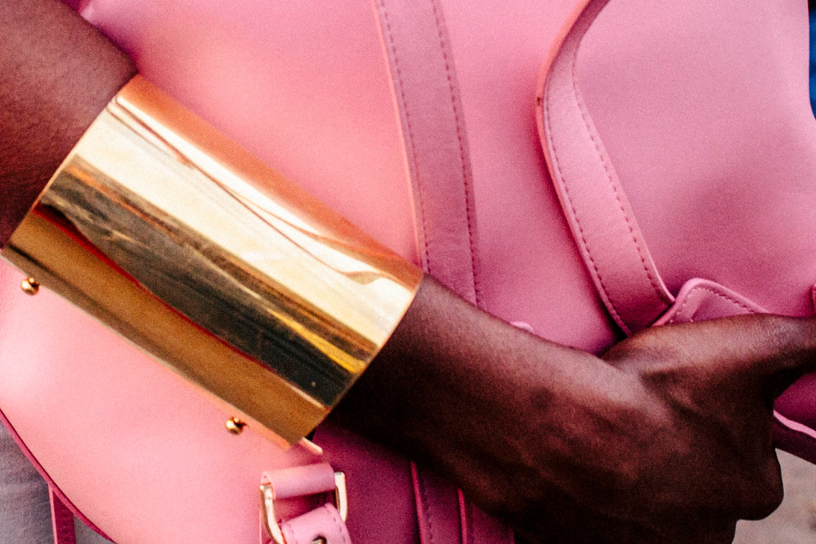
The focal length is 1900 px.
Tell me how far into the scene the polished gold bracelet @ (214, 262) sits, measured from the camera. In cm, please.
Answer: 58.0 centimeters
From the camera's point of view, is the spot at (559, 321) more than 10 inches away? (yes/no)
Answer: Yes
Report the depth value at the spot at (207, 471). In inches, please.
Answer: 24.7 inches
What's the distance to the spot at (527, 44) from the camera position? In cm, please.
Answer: 62.6 centimeters
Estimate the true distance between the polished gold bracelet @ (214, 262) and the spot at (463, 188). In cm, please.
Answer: 8.8 centimeters
